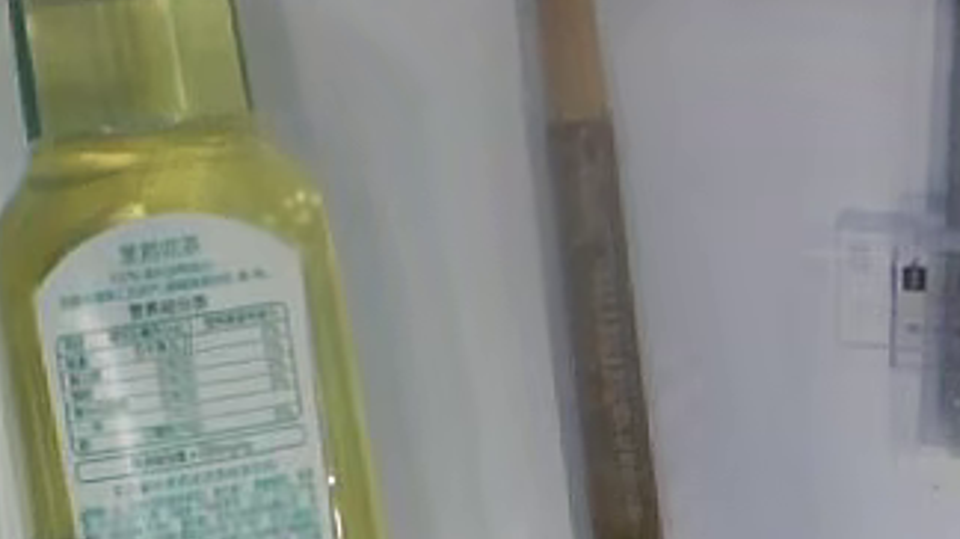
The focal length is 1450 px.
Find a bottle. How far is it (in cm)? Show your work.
Position in the image: (185, 457)
Edges: (6, 422), (353, 364)
Span in pixels = sqrt((353 - 6)^2 + (422 - 364)^2) = 352 px
Actual span ≈ 5.7 cm
Depth = focal length * actual span / span in pixels = 1450 * 5.7 / 352 = 23.5 cm
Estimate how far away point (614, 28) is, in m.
0.306
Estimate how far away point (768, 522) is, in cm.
30.7
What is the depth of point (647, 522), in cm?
29.3
